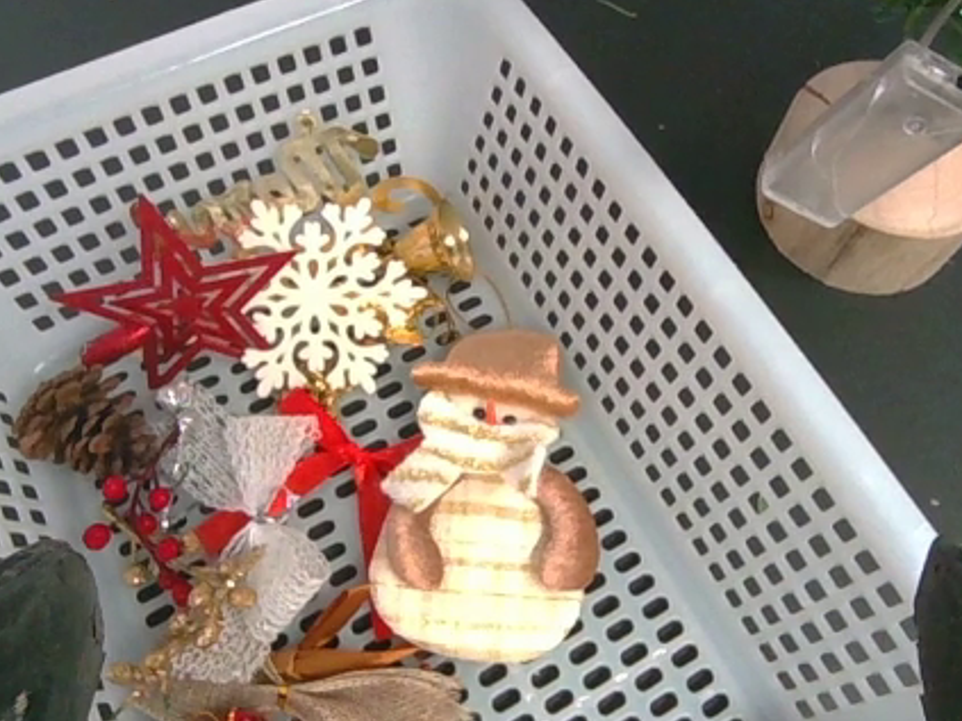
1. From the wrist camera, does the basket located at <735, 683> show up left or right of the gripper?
right
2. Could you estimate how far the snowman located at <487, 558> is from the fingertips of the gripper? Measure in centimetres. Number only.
23
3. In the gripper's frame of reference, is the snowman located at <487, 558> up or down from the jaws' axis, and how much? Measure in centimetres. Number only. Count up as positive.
-15
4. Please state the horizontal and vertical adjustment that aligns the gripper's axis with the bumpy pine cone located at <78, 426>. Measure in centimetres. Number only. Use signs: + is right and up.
-16, -11
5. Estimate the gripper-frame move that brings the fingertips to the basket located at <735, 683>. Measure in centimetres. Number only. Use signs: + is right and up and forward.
8, -19, 16
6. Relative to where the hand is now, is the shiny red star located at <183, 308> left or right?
left
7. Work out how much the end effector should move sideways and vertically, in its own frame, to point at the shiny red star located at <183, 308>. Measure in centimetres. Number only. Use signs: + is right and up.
-13, -8
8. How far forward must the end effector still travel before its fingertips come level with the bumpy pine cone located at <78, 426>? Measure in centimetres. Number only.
19
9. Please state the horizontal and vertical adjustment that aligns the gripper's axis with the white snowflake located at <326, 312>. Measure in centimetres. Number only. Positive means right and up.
-8, -9
